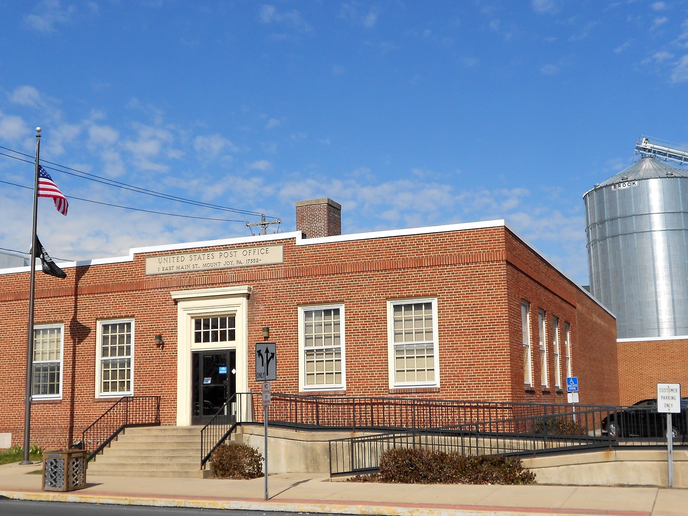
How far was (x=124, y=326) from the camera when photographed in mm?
23278

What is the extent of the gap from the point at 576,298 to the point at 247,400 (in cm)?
1444

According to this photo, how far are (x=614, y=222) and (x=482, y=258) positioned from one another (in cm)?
4038

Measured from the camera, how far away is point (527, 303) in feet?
72.2

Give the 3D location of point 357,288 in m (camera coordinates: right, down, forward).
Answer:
(0.37, 0.82, 20.68)

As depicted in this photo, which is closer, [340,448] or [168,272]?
[340,448]

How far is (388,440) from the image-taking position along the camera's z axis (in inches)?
721

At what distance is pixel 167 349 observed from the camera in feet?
73.3

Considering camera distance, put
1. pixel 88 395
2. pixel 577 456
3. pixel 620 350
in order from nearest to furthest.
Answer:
pixel 577 456
pixel 88 395
pixel 620 350

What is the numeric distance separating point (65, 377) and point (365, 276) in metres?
10.0

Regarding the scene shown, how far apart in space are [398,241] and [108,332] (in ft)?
31.1

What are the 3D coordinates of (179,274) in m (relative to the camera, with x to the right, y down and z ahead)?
(-4.80, 0.50, 22.69)

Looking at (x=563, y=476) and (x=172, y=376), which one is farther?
(x=172, y=376)

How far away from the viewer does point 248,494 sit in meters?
15.3

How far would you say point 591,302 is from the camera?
33344 millimetres

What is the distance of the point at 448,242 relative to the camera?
20.0 m

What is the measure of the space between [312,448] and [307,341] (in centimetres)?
331

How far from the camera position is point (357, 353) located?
20418 mm

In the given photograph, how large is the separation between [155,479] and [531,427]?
8.85m

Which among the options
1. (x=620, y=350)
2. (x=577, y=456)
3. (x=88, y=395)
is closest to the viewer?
(x=577, y=456)

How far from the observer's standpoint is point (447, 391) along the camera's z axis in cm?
1932

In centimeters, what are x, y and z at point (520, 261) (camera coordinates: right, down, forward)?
(474, 10, 2102)

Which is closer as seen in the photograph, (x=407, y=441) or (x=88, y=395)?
(x=407, y=441)
